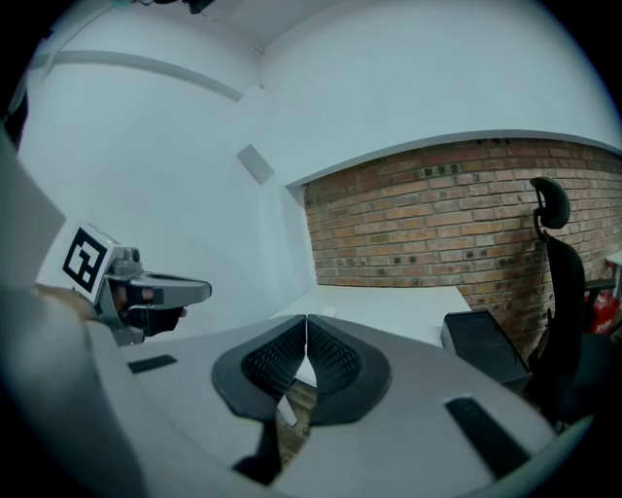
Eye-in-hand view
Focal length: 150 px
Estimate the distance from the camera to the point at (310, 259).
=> 96.5 centimetres.
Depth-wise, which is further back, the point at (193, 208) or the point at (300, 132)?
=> The point at (300, 132).
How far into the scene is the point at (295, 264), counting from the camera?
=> 85.5 centimetres.
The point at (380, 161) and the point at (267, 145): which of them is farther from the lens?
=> The point at (267, 145).
